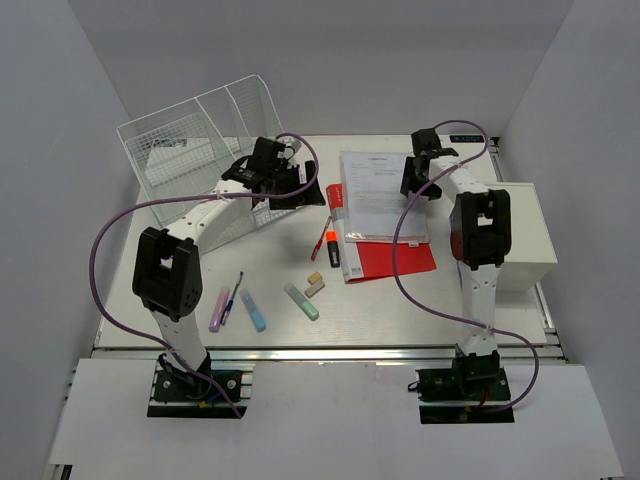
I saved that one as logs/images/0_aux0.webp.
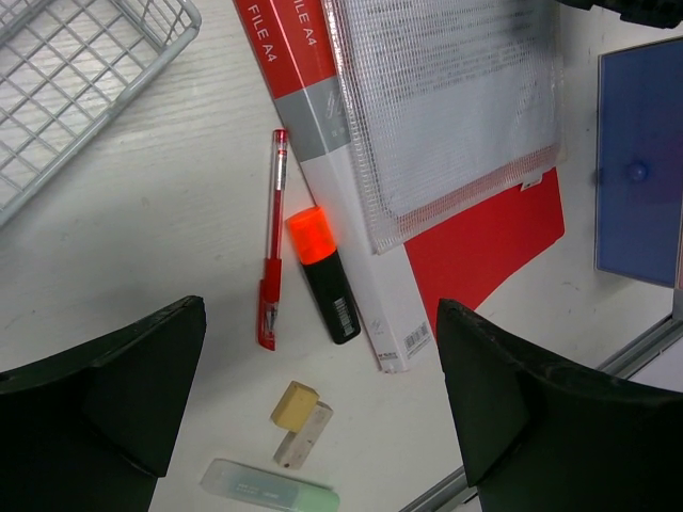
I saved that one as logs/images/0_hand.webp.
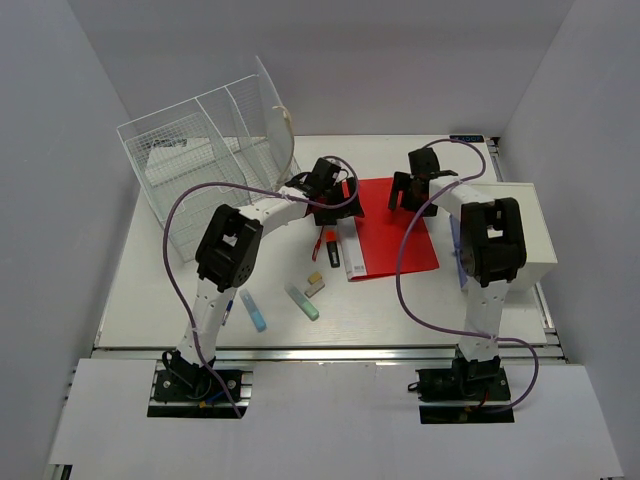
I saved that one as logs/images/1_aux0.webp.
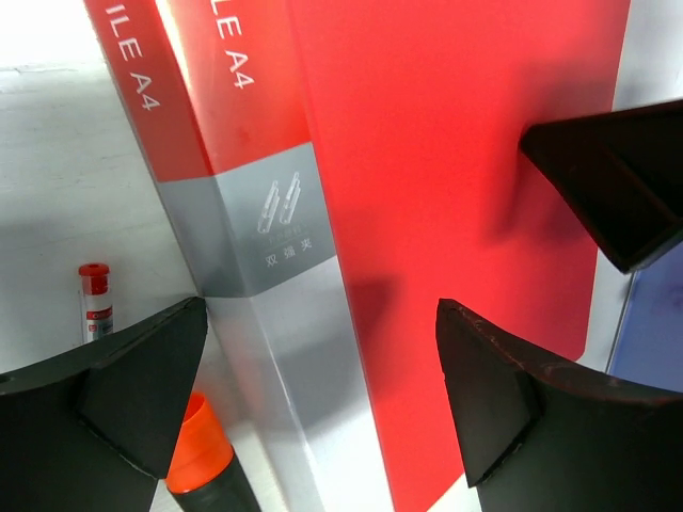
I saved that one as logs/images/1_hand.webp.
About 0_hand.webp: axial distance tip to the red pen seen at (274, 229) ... 4 inches
